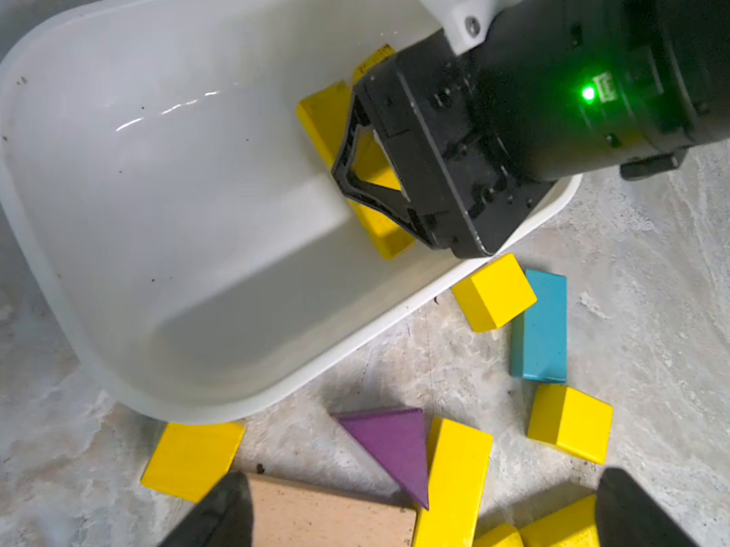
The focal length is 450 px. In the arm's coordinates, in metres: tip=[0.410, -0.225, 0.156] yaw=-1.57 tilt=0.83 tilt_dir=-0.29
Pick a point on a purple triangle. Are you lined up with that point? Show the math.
Purple triangle: pixel (385, 431)
Spot straight below the gripper: (347, 433)
Gap right in the image ≈ 0.018 m
Gap up in the image ≈ 0.001 m
Image right, in the arm's axes = (cos(yaw), sin(yaw)) = (cos(-1.57), sin(-1.57)) = (0.001, -1.000)
Image up, in the arm's axes = (-sin(yaw), cos(yaw)) = (1.000, 0.001)
Move = gap right × image right + gap up × image up = 0.018 × (0.001, -1.000) + 0.001 × (1.000, 0.001) = (0.001, -0.018) m
Goal = tip + move = (0.410, -0.225) + (0.001, -0.018) = (0.411, -0.243) m
Distance to move = √(0.001² + (-0.018)²) = 0.018 m
Lined up (within 0.02 m)? 0.018 < 0.02, so yes
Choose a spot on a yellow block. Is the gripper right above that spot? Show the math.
Yellow block: pixel (456, 445)
Spot straight below the gripper: (347, 433)
Gap right in the image ≈ 0.058 m
Gap up in the image ≈ -0.008 m
Image right, in the arm's axes = (cos(yaw), sin(yaw)) = (cos(-1.57), sin(-1.57)) = (0.001, -1.000)
Image up, in the arm's axes = (-sin(yaw), cos(yaw)) = (1.000, 0.001)
Move = gap right × image right + gap up × image up = 0.058 × (0.001, -1.000) + (-0.008) × (1.000, 0.001) = (-0.008, -0.058) m
Goal = tip + move = (0.410, -0.225) + (-0.008, -0.058) = (0.402, -0.283) m
Distance to move = √((-0.008)² + (-0.058)²) = 0.059 m
Lined up (within 0.02 m)? 0.059 ≥ 0.02, so no
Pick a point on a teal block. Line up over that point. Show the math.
Teal block: pixel (537, 361)
Spot straight below the gripper: (347, 433)
Gap right in the image ≈ 0.108 m
Gap up in the image ≈ 0.031 m
Image right, in the arm's axes = (cos(yaw), sin(yaw)) = (cos(-1.57), sin(-1.57)) = (0.001, -1.000)
Image up, in the arm's axes = (-sin(yaw), cos(yaw)) = (1.000, 0.001)
Move = gap right × image right + gap up × image up = 0.108 × (0.001, -1.000) + 0.031 × (1.000, 0.001) = (0.031, -0.108) m
Goal = tip + move = (0.410, -0.225) + (0.031, -0.108) = (0.441, -0.333) m
Distance to move = √(0.031² + (-0.108)²) = 0.112 m
Lined up already (within 0.02 m)? 0.112 ≥ 0.02, so no
